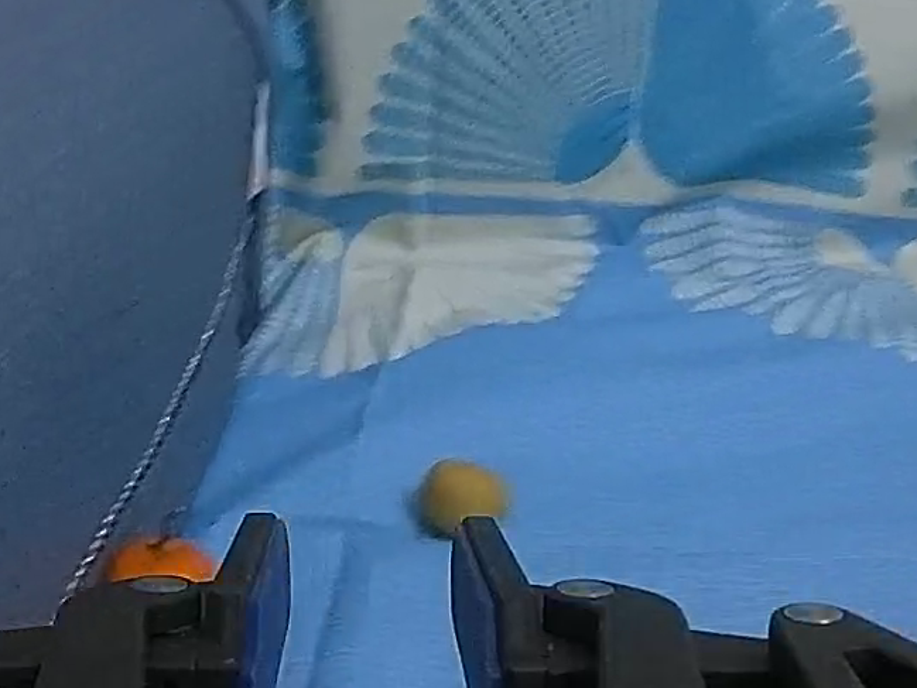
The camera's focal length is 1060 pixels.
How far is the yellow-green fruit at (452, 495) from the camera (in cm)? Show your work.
True size ≈ 3.0 cm
Edge pixels: (417, 509), (499, 477)
Apparent size = √((499 − 417)² + (509 − 477)²) = 88 px
Depth = focal length × true size ÷ apparent size = 1060 × 3.0 ÷ 88 = 36.1 cm
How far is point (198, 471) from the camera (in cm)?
40.1
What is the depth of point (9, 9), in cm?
41.5
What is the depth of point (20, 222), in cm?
28.6
